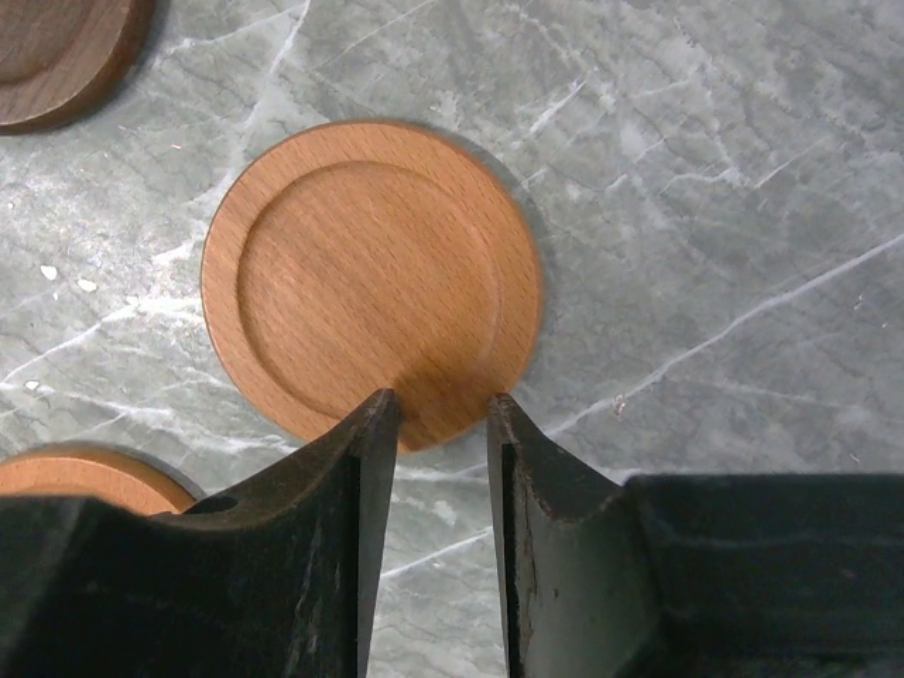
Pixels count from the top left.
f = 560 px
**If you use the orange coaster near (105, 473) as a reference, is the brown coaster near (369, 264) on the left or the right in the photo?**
right

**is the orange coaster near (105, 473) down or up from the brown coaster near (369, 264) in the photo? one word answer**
down

